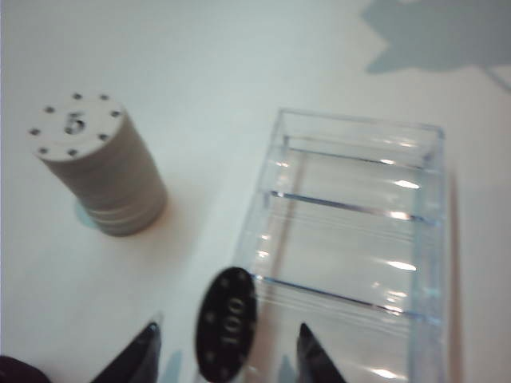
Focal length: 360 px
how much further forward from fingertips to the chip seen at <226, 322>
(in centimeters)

1.9 cm

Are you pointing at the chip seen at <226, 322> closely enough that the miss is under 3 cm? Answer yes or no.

Yes

